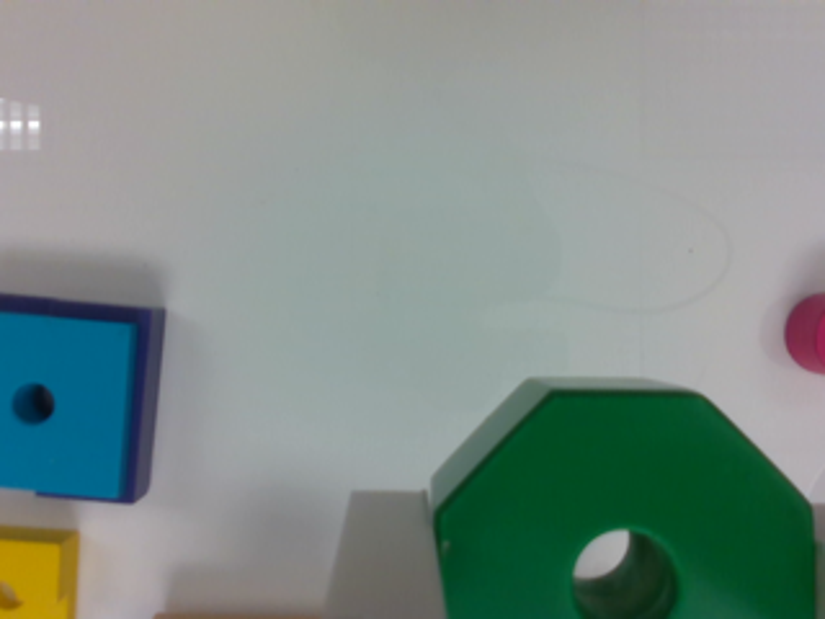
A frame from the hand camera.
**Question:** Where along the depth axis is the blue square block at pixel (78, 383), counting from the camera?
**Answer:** 12.1 inches

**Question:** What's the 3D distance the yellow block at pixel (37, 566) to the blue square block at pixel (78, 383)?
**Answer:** 3.1 inches

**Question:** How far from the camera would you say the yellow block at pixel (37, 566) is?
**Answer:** 12.7 inches

